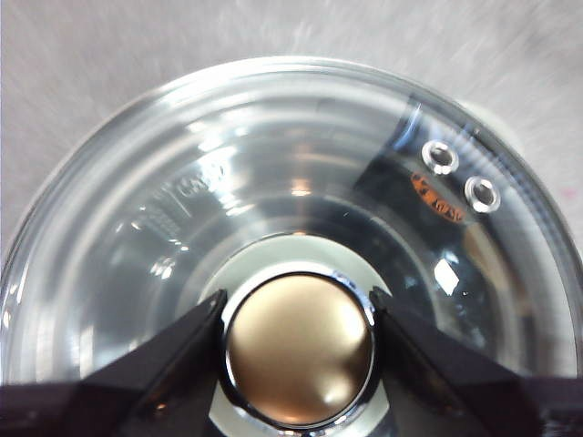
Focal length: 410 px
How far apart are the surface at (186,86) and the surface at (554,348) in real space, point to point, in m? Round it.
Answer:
Somewhere around 0.17 meters.
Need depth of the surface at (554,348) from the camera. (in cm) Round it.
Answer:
About 15 centimeters.
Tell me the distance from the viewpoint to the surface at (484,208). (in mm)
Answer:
160 millimeters, roughly.
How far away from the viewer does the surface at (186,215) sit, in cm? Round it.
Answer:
That's 17 centimeters.
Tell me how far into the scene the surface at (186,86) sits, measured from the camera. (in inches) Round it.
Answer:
Looks like 6 inches.
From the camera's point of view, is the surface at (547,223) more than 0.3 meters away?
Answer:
No
